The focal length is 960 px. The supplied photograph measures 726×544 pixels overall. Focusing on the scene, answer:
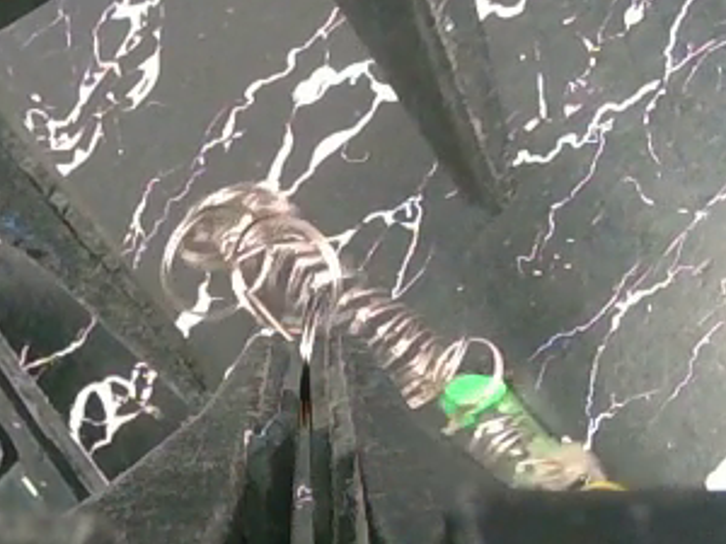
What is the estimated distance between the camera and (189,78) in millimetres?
426

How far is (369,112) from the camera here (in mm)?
388

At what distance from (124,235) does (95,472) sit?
104 millimetres

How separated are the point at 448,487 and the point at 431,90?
83 millimetres

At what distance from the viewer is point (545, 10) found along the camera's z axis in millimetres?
367

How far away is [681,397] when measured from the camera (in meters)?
0.32

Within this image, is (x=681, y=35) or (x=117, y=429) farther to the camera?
(x=117, y=429)

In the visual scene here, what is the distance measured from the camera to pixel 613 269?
340mm

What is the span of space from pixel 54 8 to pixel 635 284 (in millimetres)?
312

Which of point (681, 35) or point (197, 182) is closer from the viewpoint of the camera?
point (681, 35)

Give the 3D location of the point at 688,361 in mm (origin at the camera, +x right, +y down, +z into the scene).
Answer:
(109, 30, 325)

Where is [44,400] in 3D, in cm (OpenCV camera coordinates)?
(-14.3, 5.7, 42.4)

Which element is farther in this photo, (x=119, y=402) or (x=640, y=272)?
(x=119, y=402)

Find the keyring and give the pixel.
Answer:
(245, 247)

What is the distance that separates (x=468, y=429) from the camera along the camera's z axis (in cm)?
34.8

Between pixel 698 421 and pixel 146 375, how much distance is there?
0.724ft

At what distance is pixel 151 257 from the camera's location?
0.42 m

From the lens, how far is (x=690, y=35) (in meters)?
0.34
